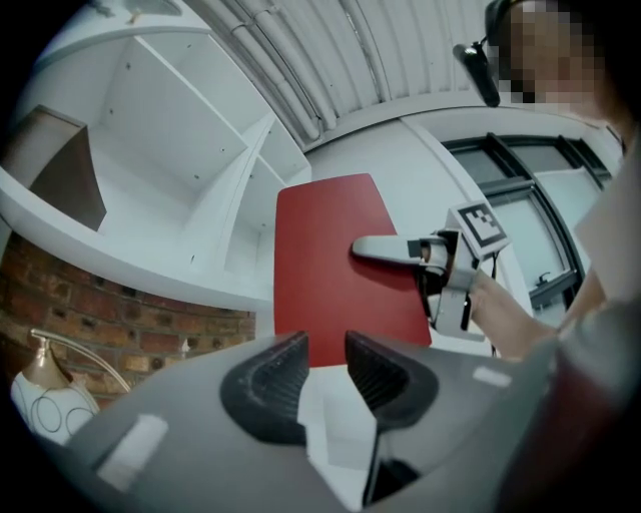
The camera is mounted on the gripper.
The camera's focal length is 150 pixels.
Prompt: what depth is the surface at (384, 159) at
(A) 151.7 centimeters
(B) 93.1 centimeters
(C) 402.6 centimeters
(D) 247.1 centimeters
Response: (B)

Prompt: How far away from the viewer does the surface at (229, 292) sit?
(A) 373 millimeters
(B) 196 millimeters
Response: (B)

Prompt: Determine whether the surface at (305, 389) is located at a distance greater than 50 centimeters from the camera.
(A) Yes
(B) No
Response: (B)

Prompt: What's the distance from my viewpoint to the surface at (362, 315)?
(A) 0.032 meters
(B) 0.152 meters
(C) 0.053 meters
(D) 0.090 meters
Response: (B)

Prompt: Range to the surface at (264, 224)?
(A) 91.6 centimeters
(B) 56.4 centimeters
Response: (B)

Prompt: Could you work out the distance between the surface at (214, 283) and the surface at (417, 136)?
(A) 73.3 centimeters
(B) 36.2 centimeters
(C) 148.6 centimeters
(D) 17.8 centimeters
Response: (C)

